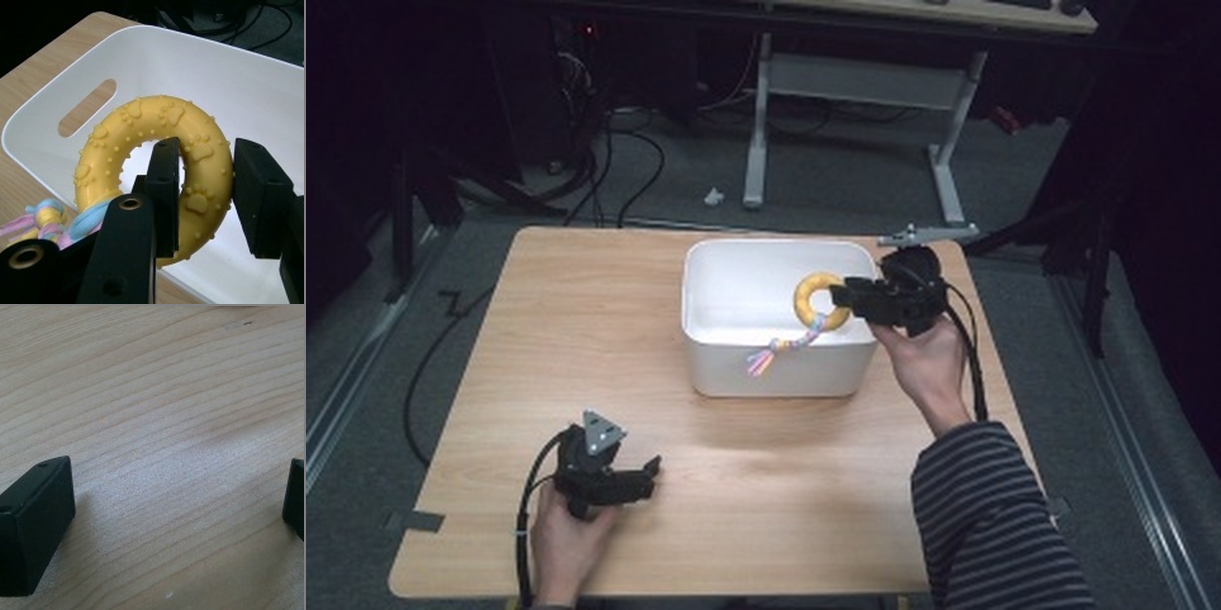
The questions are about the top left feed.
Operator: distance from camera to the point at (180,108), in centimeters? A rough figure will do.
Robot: Approximately 11 cm.
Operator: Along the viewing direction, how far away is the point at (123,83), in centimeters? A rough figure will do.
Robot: Approximately 32 cm.
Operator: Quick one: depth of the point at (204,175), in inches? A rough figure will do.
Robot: Approximately 4 in.
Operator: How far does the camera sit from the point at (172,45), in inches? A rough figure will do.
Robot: Approximately 11 in.
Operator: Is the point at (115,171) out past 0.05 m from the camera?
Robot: Yes.
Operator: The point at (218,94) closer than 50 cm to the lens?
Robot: Yes.
